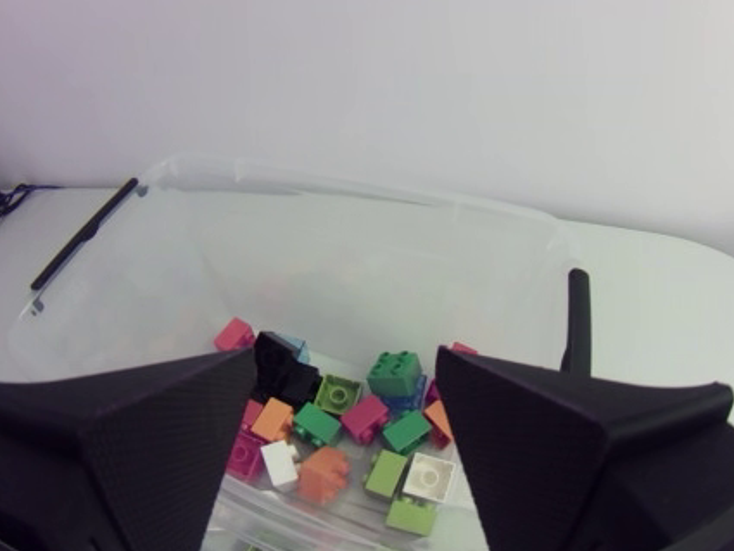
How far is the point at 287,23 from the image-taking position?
1.126ft

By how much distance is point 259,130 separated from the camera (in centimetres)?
45.0

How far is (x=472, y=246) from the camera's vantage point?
0.221m

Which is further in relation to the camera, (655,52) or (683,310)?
(683,310)

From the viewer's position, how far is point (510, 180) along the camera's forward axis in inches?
17.70

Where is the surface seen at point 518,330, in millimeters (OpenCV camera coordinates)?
(95, 35, 232)

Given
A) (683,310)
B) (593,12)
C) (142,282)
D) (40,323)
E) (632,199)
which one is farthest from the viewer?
(632,199)

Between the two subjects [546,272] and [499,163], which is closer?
[546,272]

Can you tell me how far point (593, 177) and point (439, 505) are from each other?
40.4 cm

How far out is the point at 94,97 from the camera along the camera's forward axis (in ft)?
1.391

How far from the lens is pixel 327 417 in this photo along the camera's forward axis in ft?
0.902

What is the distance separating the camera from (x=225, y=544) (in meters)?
0.234

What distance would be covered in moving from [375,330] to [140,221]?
191 mm

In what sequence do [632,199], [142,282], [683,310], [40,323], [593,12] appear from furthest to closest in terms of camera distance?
[632,199] > [683,310] > [593,12] > [142,282] > [40,323]

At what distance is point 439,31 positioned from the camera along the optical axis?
13.06 inches

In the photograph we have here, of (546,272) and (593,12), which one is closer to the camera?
(546,272)

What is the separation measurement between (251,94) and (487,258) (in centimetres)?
34.6

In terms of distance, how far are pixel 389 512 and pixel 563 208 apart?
0.415 m

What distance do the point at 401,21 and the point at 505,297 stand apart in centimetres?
28.5

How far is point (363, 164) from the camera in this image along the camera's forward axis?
0.469m

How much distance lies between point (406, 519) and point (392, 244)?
18.1 centimetres

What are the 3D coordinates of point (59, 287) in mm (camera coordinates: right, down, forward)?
(-184, 10, 184)

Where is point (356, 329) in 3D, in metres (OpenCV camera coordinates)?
(-0.008, 0.042, 0.307)
